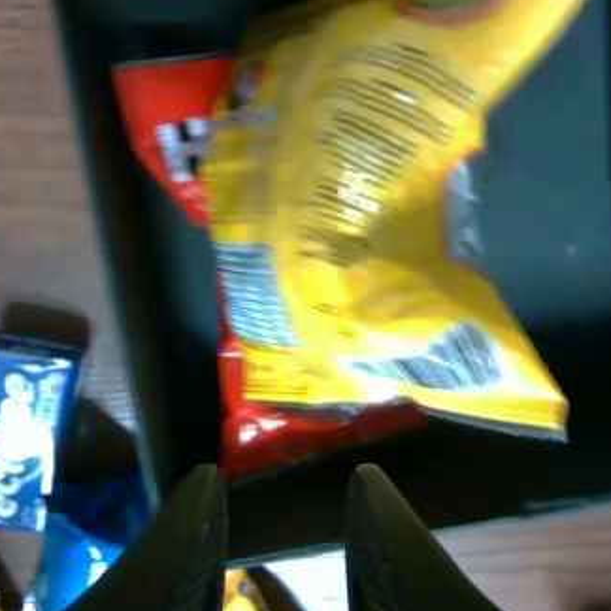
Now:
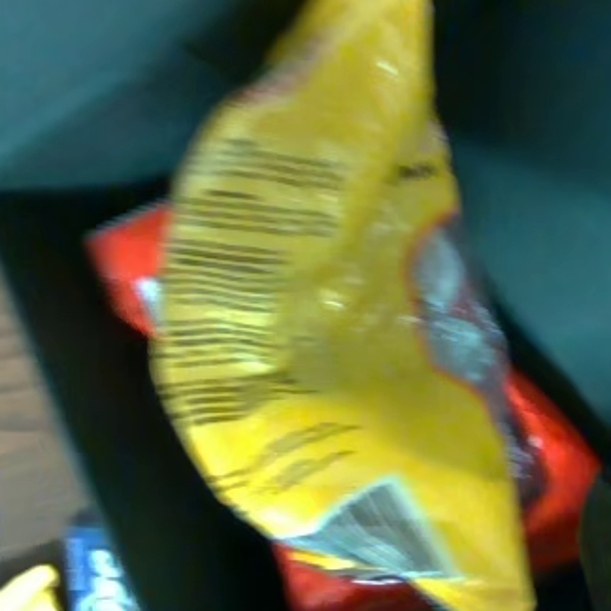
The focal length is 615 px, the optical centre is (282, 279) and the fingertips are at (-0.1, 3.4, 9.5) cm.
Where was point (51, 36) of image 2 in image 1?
out of view
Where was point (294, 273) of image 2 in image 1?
[412, 165]
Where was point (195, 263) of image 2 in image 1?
[352, 134]
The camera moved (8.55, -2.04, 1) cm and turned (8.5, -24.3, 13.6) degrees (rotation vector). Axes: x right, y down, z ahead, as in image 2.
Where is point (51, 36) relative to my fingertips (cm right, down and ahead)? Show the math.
Match in image 1: out of view, so can't triangulate
Depth by eye ~ 16.1 cm
Right of the camera = (x - centre x) * depth / focal length = (51 - 282) * 16.1 / 615 = -6.0 cm
Down from the camera = (y - centre y) * depth / focal length = (36 - 279) * 16.1 / 615 = -6.4 cm
From the fingertips = (right, down, depth) - fingertips = (-6.0, -6.4, 16.1) - (-0.1, 3.4, 9.5) = (-5.9, -9.8, 6.6) cm
Would the fingertips close on that exact spot? no
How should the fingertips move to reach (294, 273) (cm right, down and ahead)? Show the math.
Match in image 1: (412, 165)
Lens distortion: small
Corrected for the turn = (412, 165) rotated by (-8.5, 24.3, -13.6) degrees = (695, 178)
Shift in x = 695 - 294 = 401 px
Pixels from centre = 695 - 282 = 413 px
Depth = (focal length * move right - pixels from centre * move ahead) / shift = (615 * 8.55 - 413 * 1) / 401 = (5258.25 - 413) / 401 = 4845.25 / 401 = 12.1 cm
Right of the camera = (x - centre x) * depth / focal length = (294 - 282) * 12.1 / 615 = 0.2 cm
Down from the camera = (y - centre y) * depth / focal length = (273 - 279) * 12.1 / 615 = -0.1 cm
From the fingertips = (right, down, depth) - fingertips = (0.2, -0.1, 12.1) - (-0.1, 3.4, 9.5) = (0.3, -3.5, 2.6) cm
Would the fingertips close on that exact spot? no
